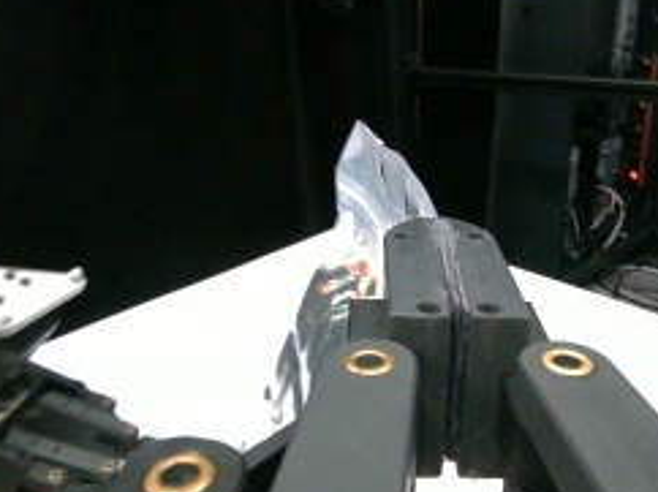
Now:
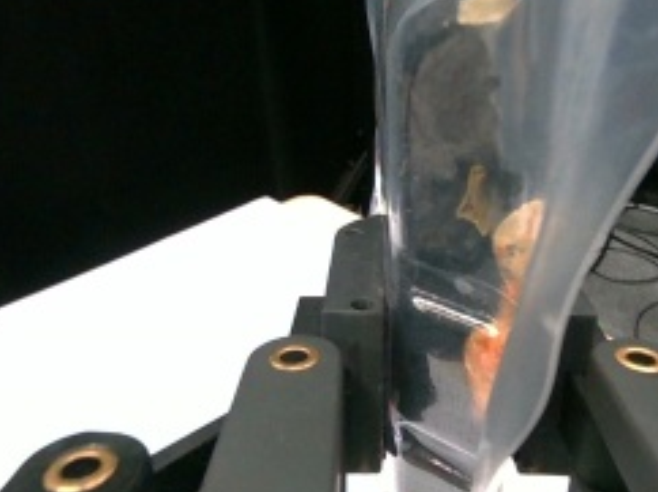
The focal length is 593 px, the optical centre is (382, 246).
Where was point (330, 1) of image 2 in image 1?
[356, 94]
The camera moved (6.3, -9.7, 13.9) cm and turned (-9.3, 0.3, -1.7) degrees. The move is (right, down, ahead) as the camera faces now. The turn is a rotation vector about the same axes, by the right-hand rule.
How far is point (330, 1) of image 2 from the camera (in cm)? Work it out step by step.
In image 1: (356, 94)
Lens distortion: small
Corrected for the turn = (356, 94) rotated by (9.3, -0.3, 1.7) degrees = (358, -15)
Disparity in x = 358 − 330 = 28 px
Pixels from centre = 358 − 382 = -24 px
Depth = (focal length × move right − pixels from centre × move ahead) ÷ disparity = (593 × 6.3 − (-24) × 13.9) ÷ 28 = (3735.9 − (-333.6)) ÷ 28 = 4069.5 ÷ 28 = 145.3 cm
